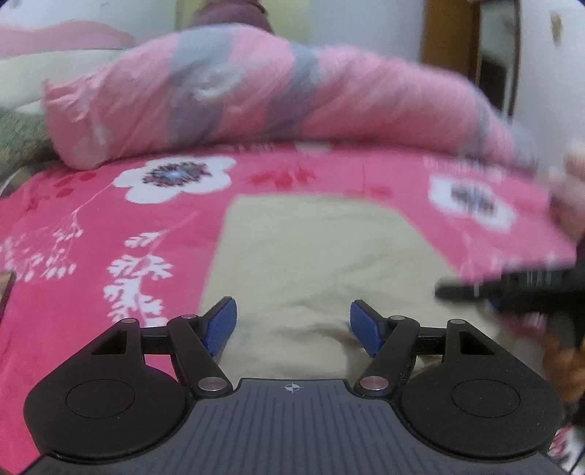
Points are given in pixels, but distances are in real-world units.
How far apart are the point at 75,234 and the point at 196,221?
0.589 ft

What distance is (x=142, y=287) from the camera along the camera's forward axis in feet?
0.729

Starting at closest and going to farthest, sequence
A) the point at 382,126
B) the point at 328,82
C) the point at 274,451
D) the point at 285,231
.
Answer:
the point at 274,451, the point at 285,231, the point at 328,82, the point at 382,126

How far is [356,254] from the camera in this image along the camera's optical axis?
220 millimetres

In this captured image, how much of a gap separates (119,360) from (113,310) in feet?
0.547

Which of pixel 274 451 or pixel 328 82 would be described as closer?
pixel 274 451

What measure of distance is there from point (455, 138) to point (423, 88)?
7.81 inches

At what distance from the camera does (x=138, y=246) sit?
0.902 feet

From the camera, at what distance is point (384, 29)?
5.749ft

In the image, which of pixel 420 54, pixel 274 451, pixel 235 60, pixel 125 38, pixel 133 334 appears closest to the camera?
pixel 274 451

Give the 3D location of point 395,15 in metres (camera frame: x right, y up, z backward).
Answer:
(0.893, 1.981, -1.663)

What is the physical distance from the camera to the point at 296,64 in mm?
525

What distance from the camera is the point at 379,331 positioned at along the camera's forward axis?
10.3 centimetres

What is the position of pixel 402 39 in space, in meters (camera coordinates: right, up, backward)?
(0.944, 1.764, -1.776)

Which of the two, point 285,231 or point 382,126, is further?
point 382,126

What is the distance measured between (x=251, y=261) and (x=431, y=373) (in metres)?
0.150

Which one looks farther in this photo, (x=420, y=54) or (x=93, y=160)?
(x=420, y=54)

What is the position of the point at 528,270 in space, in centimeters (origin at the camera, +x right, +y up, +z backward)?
(16.8, -2.1, -14.2)

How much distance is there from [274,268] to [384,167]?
1.557 ft

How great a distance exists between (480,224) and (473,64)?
2.604 metres

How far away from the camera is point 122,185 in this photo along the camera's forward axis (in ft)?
1.386

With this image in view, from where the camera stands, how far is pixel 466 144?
71.3 centimetres

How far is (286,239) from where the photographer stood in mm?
228
